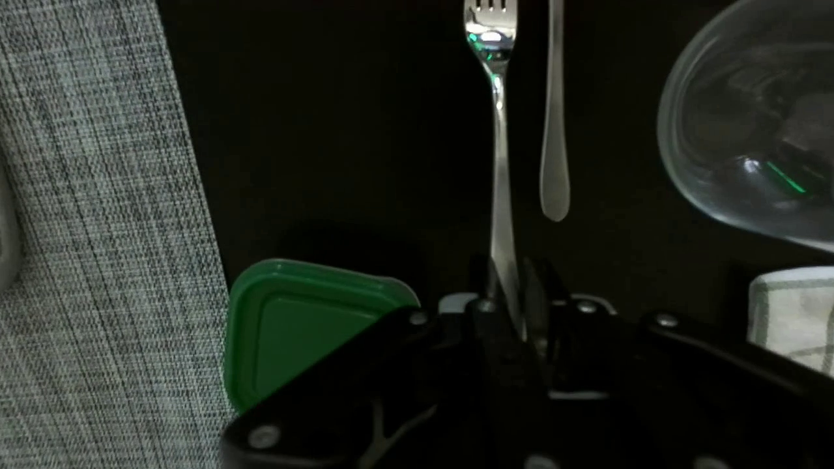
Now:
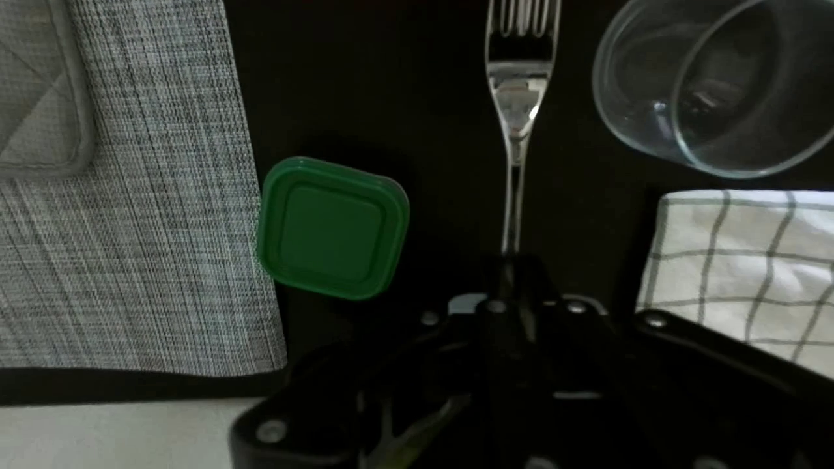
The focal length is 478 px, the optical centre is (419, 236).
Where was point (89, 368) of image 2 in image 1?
out of view
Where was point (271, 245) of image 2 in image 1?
[242, 375]
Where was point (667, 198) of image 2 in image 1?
[764, 281]
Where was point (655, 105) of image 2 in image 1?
[745, 164]
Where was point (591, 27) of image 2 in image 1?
[645, 70]
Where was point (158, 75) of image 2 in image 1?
[96, 165]
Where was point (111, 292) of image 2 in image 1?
[49, 438]
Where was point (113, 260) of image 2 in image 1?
[49, 396]
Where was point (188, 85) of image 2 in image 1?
[135, 175]
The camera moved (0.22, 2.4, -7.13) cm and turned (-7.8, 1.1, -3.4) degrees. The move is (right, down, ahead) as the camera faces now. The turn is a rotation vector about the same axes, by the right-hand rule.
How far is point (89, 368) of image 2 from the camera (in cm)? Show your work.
In image 1: out of view, so can't triangulate
Depth ~ 40.4 cm
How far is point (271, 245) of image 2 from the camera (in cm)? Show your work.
In image 1: (242, 375)
Lens distortion: small
With the camera's turn undone = (242, 375) rotated by (7.8, -1.1, 3.4) degrees = (231, 297)
Shift in y = 297 - 245 = 52 px
Pixels from centre = 297 - 236 = 61 px
Depth = (focal length * move down - pixels from centre * move ahead) / shift = (478 * 2.4 - 61 * (-7.13)) / 52 = (1147.2 - (-434.93)) / 52 = 1582.13 / 52 = 30.4 cm
